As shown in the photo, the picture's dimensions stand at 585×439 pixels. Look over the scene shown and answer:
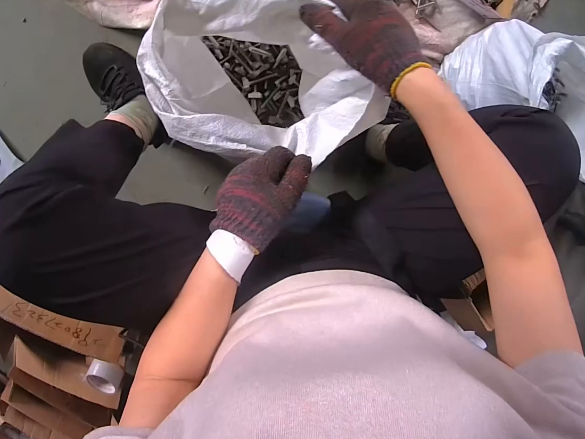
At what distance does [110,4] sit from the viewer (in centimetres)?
43.6

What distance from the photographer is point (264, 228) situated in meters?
0.32

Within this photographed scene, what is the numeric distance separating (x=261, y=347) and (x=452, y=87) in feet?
2.00

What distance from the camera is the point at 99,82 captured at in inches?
17.98

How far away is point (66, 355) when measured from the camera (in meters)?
0.64

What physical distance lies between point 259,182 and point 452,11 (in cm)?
59.2

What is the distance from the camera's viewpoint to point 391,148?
0.51 metres

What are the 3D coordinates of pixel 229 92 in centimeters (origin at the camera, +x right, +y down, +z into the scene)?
(-9.7, -19.8, 47.7)

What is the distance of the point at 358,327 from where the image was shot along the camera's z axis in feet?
0.93

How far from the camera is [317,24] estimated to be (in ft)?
0.87

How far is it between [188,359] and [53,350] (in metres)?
0.63

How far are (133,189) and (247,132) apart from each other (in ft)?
1.31

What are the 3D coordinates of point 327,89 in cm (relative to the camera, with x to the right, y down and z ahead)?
(4.4, -15.3, 36.5)

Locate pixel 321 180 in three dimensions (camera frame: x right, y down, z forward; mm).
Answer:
(63, -82, 694)

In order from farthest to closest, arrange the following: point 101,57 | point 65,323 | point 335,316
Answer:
point 65,323 > point 101,57 > point 335,316

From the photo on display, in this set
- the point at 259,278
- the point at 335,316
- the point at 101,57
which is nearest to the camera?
the point at 335,316

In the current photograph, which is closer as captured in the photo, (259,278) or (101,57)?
(259,278)

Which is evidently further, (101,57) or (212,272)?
(101,57)

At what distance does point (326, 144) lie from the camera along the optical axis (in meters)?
0.40

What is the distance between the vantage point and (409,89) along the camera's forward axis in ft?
0.82

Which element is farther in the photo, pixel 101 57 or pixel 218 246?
pixel 101 57

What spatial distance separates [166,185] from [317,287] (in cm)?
44.6

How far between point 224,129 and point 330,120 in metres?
0.13
